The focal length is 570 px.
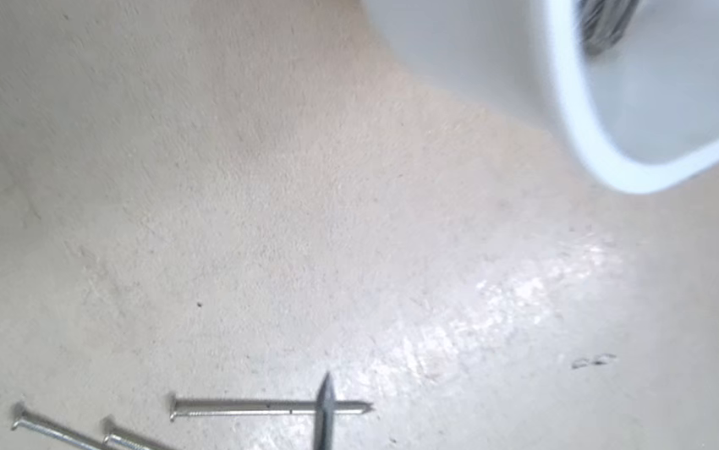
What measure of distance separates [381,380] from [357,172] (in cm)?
7.2

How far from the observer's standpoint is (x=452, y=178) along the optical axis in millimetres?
200

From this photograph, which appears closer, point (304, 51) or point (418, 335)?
point (304, 51)

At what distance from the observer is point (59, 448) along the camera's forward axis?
20.4cm

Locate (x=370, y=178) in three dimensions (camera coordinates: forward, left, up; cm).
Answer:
(19.7, -0.3, 1.6)

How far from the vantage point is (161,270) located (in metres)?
0.195

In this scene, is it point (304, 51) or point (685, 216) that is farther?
point (685, 216)

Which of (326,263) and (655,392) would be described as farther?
(655,392)

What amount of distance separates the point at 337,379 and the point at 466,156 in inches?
3.47

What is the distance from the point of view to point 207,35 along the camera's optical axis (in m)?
0.182

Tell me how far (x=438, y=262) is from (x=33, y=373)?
147 millimetres

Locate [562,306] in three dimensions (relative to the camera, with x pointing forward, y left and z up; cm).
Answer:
(21.4, -7.3, -2.7)

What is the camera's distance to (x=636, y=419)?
0.226 meters

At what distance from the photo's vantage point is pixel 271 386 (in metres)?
0.208

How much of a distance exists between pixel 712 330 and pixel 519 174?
9.5 cm

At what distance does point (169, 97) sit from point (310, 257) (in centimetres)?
7.0

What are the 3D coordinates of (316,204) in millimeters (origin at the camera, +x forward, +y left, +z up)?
(197, 15, 7)

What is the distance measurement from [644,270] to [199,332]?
0.163 meters

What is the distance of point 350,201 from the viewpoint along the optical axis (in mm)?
198

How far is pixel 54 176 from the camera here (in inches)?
7.31

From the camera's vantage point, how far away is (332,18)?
0.185 m
